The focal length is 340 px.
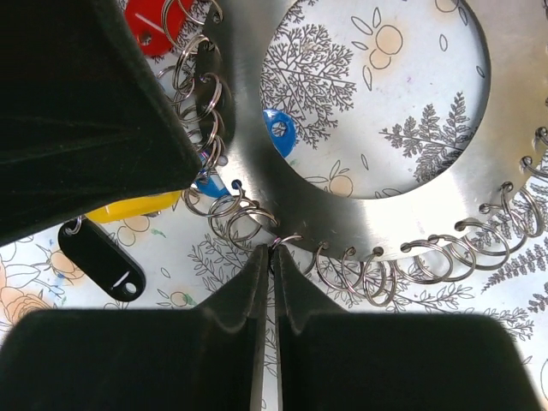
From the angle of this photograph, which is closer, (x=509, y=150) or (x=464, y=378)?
(x=464, y=378)

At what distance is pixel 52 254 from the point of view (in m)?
0.16

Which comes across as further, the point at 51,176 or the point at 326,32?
the point at 326,32

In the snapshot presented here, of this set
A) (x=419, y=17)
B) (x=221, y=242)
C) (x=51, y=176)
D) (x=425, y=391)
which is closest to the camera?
(x=425, y=391)

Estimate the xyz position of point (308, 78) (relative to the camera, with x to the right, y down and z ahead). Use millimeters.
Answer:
(14, -53, 135)

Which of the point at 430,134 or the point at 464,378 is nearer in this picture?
the point at 464,378

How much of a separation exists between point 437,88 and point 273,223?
8.5cm

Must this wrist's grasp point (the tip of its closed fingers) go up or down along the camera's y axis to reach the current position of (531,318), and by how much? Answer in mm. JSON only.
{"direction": "down", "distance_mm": 29}

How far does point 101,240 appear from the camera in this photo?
0.16 metres

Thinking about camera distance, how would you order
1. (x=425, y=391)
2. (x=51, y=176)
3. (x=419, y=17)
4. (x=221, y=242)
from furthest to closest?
1. (x=221, y=242)
2. (x=419, y=17)
3. (x=51, y=176)
4. (x=425, y=391)

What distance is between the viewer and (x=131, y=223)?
0.16m

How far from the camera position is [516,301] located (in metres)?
0.15

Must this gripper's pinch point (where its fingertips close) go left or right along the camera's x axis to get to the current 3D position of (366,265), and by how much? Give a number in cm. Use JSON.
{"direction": "right", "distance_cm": 4.3}

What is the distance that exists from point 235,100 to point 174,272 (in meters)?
0.08

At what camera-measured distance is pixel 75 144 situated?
0.07m

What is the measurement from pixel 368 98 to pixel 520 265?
0.318 feet

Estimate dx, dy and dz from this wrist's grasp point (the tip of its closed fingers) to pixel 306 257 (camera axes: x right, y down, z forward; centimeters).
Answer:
(1.6, 0.2, 0.2)

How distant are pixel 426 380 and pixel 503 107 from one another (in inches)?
5.37

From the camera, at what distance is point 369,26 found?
0.423ft

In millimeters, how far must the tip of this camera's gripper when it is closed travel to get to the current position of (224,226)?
24

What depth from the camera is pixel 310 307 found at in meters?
0.08

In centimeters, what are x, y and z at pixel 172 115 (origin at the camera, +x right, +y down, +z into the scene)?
(-2.5, -2.3, 8.2)

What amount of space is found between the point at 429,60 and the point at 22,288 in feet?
0.71

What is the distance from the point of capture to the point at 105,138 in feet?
0.24

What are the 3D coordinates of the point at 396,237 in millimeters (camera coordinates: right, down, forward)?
(53, 12, 146)

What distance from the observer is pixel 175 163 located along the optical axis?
0.10 metres

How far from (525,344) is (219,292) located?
146 millimetres
